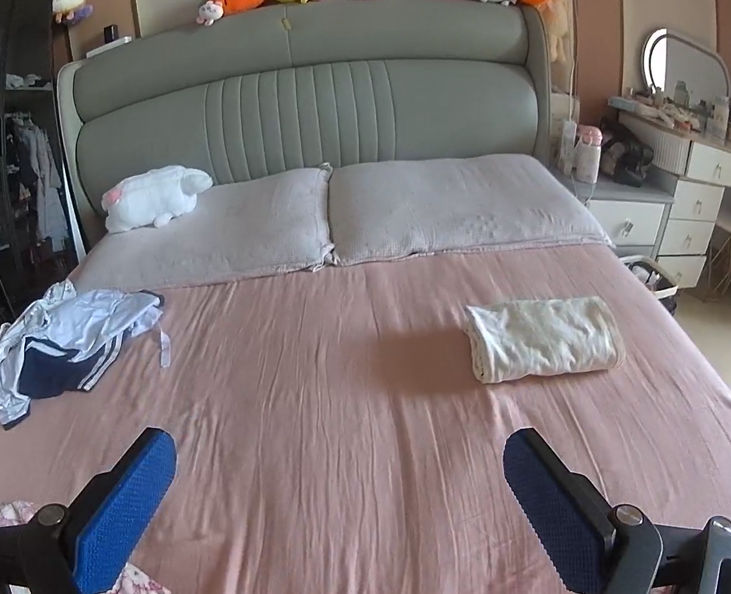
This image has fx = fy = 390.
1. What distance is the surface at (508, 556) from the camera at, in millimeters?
The camera is 340 millimeters from the surface at (508, 556).
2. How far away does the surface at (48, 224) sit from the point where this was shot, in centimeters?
About 148.4 centimeters.
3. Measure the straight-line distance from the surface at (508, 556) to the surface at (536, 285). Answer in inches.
Around 20.4 inches.
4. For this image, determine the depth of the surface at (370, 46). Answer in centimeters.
I'd estimate 96.8 centimeters.
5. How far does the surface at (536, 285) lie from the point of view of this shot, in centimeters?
Maybe 72.2 centimeters.
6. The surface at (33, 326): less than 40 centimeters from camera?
No
